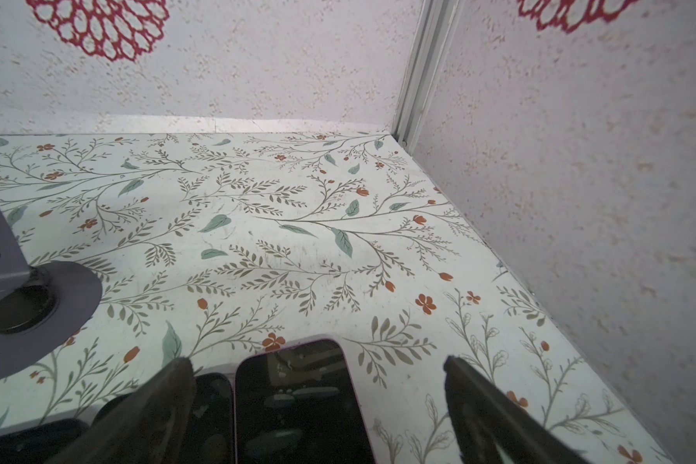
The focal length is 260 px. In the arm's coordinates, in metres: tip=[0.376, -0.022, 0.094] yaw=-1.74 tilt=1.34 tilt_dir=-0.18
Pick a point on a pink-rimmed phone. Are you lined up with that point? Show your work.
Pink-rimmed phone: pixel (296, 401)
Spot straight below the gripper: (310, 434)
Offset right in the image ~ -0.008 m
Offset up in the image ~ 0.015 m
Image right, in the arm's axes = (cos(yaw), sin(yaw)) = (cos(-1.74), sin(-1.74)) = (-0.168, -0.986)
Image up, in the arm's axes = (-sin(yaw), cos(yaw)) = (0.986, -0.168)
Move = offset right * image right + offset up * image up = -0.008 * (-0.168, -0.986) + 0.015 * (0.986, -0.168) = (0.016, 0.005) m
Target = tip + move = (0.376, -0.022) + (0.016, 0.005) = (0.392, -0.017) m
Length of the move = sqrt(0.016**2 + 0.005**2) = 0.017 m
Lined up (within 0.02 m)? 0.017 < 0.02, so yes
